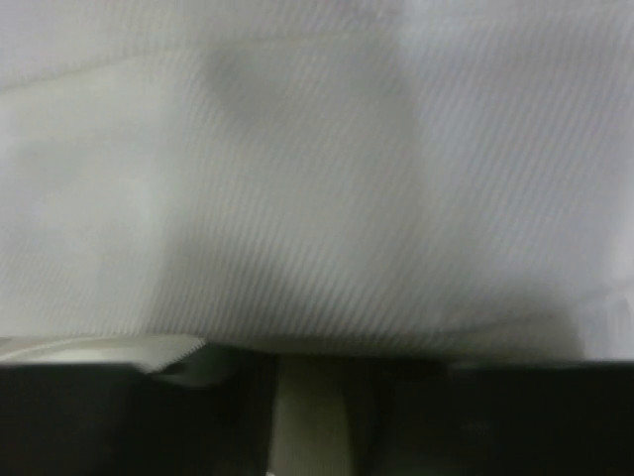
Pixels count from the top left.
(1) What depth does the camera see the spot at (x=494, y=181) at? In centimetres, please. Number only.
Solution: 8.2
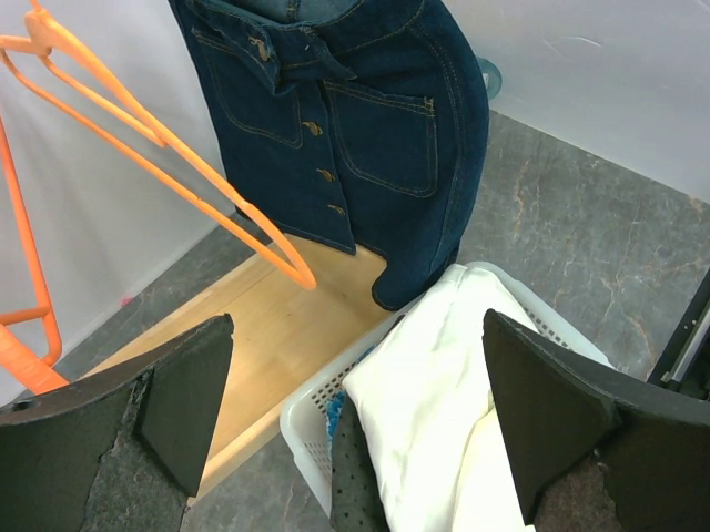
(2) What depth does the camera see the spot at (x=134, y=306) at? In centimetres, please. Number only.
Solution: 73.2
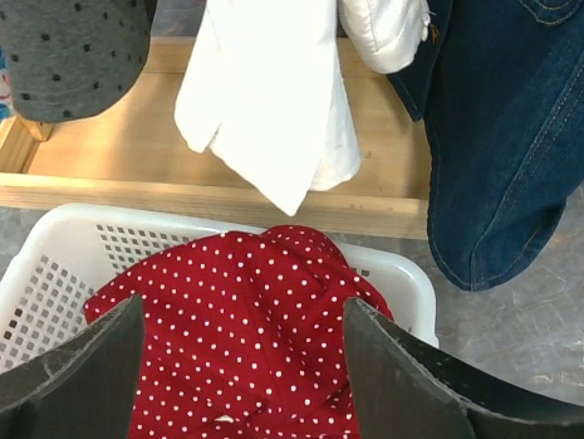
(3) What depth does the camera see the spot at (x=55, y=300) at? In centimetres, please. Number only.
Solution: 43.4
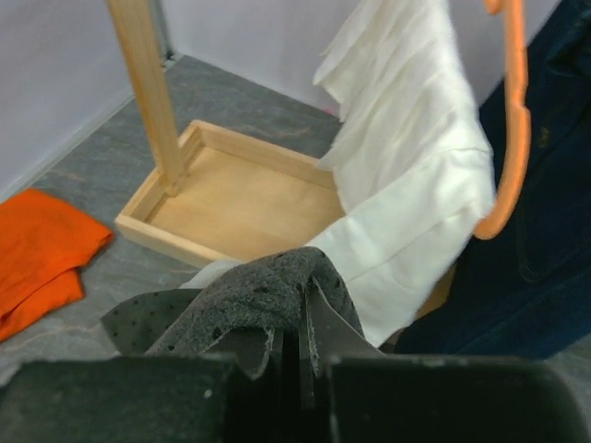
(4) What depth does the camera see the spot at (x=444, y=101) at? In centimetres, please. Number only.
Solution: 30.1
